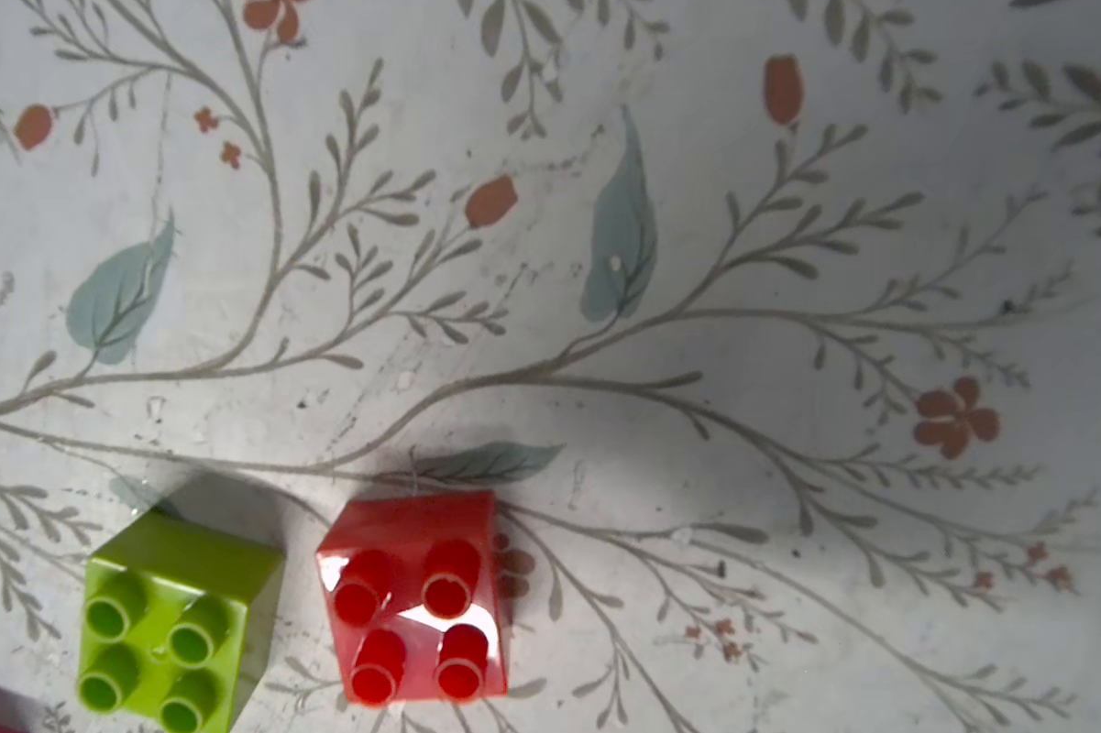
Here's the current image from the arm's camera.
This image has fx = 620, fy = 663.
Prompt: If a vertical crop line were drawn between the red brick at (412, 596) and the lime green brick at (174, 620), which side, right or left, should you keep to retain the lime green brick at (174, 620)?
Response: Left

Prompt: In the horizontal range covered by the lime green brick at (174, 620) and the red brick at (412, 596), is the lime green brick at (174, 620) at the right or left end?
Response: Left

